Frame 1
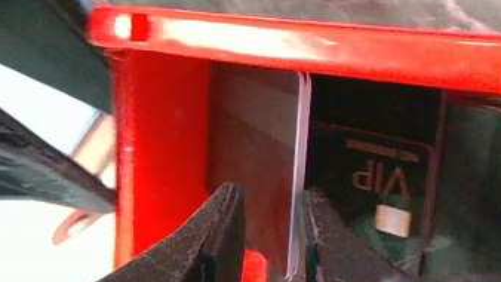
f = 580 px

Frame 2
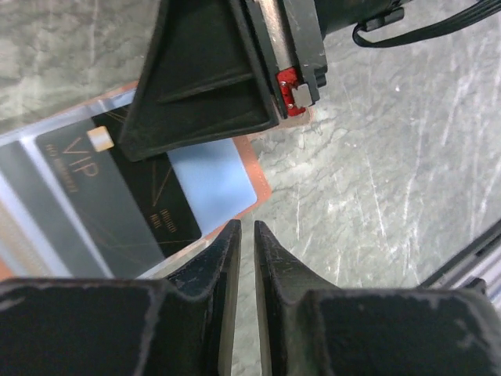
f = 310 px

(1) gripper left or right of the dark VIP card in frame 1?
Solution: Left.
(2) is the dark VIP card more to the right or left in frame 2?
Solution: Left.
